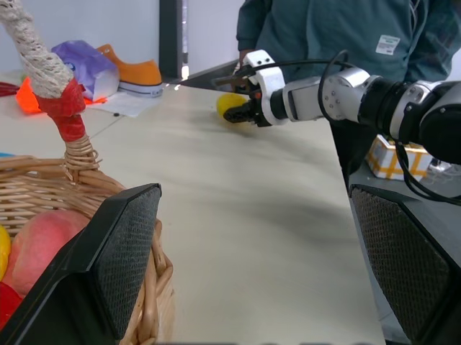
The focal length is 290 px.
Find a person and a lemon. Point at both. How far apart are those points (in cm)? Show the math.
Person: pixel (338, 29), depth ≈ 76.5 cm
Lemon: pixel (230, 106), depth ≈ 51.8 cm
Gap in the image plane ≈ 39.8 cm
Depth gap = 76.5 - 51.8 = 24.7 cm
Total distance = √(gap in the image plane² + depth gap²) = √(39.8² + 24.7²) = 46.8 cm
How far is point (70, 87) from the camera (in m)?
0.15
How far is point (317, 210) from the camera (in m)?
0.34
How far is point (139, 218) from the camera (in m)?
0.08
